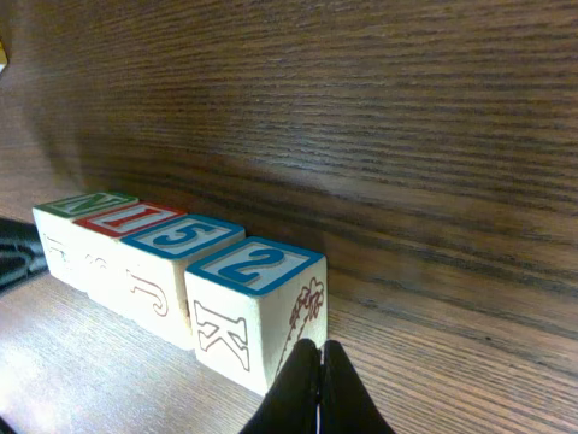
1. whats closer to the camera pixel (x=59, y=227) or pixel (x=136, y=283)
Pixel (x=136, y=283).
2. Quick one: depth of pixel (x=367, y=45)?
9.0 cm.
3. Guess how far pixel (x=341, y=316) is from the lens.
11.9 cm.
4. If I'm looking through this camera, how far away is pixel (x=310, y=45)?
9.9 cm.
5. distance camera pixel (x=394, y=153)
9.3 cm.
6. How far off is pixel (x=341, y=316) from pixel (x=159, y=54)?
10.6 cm.
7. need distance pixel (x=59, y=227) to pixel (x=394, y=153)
12.1 cm.
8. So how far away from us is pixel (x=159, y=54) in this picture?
13.6 cm.
